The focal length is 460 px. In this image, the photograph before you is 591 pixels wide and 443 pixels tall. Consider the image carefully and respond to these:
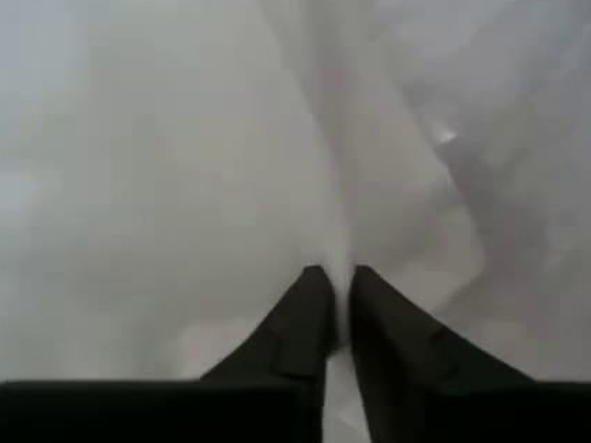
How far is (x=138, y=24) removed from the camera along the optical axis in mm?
123

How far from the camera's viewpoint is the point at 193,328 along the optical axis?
0.450ft

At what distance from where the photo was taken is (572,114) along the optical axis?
123 millimetres

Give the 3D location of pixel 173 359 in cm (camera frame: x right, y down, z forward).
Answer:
(-3.7, 4.2, 13.9)

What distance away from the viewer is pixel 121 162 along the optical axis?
0.424 feet

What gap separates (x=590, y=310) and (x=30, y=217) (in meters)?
0.165

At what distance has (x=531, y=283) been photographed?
13.1cm

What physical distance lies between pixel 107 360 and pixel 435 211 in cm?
10.7

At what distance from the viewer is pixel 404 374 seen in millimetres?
63

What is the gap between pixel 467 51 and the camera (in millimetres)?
121

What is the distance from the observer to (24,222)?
0.132 m

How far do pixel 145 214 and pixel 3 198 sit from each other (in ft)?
0.138

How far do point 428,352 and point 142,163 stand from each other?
0.096m

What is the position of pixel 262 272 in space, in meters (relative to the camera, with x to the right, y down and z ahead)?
(-0.010, 0.015, 0.133)

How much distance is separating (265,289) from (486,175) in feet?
0.229

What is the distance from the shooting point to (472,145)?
4.91 inches

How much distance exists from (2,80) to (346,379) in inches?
5.11

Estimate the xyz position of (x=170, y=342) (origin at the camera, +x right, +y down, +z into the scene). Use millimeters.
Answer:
(-38, 37, 138)
